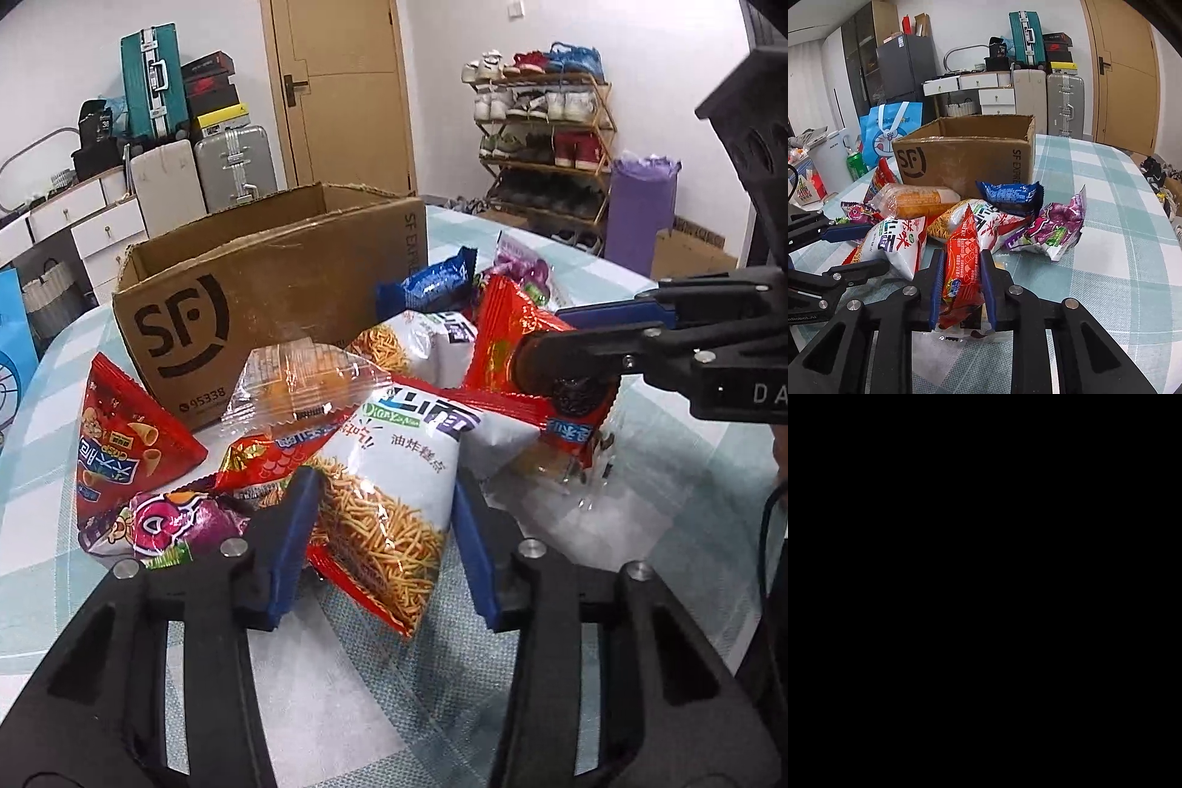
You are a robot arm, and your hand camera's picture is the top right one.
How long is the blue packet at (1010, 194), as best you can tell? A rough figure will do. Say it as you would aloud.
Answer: sixty-five millimetres
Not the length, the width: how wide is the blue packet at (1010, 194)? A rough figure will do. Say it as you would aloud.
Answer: thirty-two millimetres
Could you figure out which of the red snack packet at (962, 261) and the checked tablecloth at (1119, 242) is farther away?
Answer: the checked tablecloth
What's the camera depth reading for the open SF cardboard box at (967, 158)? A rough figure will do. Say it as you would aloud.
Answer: two hundred sixteen millimetres
